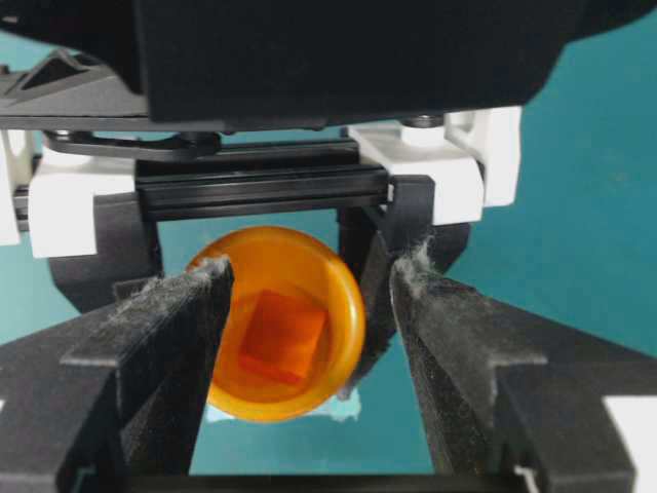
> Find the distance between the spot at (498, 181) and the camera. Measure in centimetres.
17.4 centimetres
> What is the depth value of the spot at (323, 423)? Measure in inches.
11.7 inches
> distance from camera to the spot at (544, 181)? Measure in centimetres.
34.5 centimetres
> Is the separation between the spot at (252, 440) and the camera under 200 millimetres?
no
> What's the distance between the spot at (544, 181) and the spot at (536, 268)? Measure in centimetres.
4.8 centimetres
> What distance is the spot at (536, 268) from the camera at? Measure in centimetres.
33.1 centimetres
